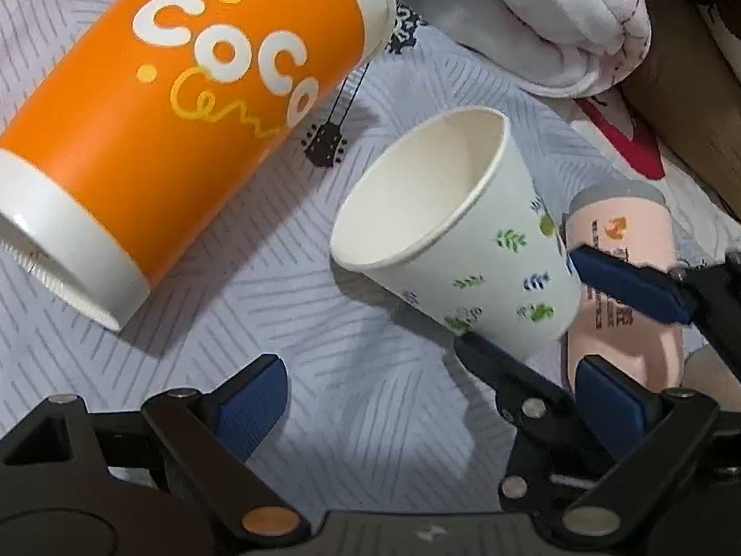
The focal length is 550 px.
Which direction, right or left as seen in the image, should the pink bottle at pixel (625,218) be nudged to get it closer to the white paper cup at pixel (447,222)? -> Left.
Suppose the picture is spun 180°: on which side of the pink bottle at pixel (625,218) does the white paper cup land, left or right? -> Right.
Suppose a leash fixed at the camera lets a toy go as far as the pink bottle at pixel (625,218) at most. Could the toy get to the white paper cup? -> Yes.
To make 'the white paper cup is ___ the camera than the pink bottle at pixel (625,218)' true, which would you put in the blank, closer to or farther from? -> Closer to.
